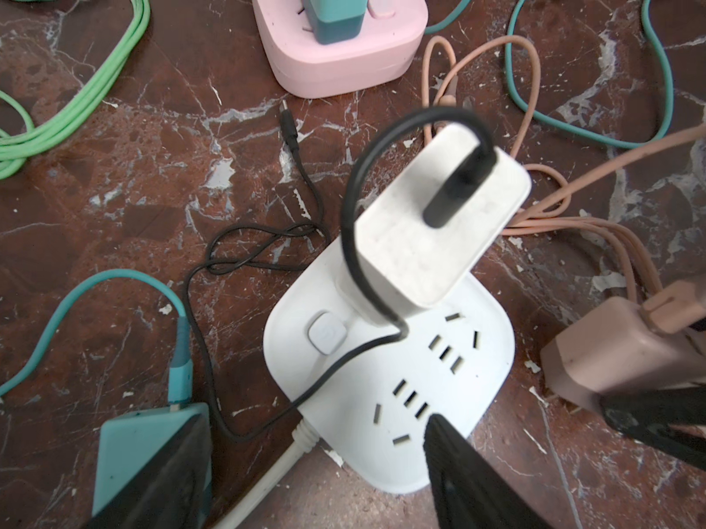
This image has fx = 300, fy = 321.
(1) What is the depth of the teal plug at pixel [144, 439] relative to the white plug at pixel [400, 247], as seen from the camera: closer or farther?
Solution: farther
(2) In image coordinates, is the teal plug at pixel [144, 439] located right or left of the white plug at pixel [400, 247]?
Solution: left
(3) Based on this camera view, which vertical direction (down or up) decreases the gripper's distance from the teal plug at pixel [144, 439]?
Solution: down
